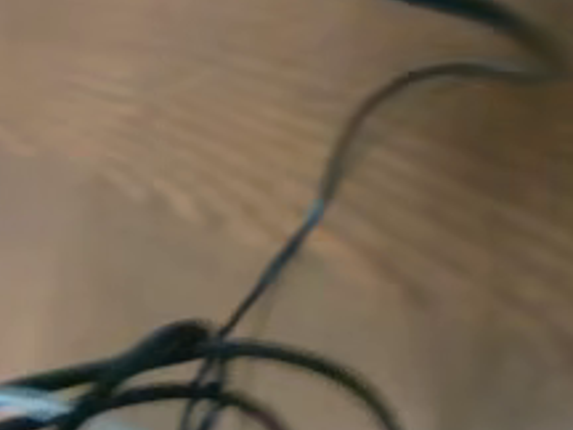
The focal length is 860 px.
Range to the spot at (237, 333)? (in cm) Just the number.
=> 46.4
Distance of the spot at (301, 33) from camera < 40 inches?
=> yes
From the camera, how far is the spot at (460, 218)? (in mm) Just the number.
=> 364
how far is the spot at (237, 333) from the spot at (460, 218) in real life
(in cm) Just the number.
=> 15.3
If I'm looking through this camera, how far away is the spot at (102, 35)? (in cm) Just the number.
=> 64.3
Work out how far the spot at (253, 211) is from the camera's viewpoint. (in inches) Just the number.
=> 18.7
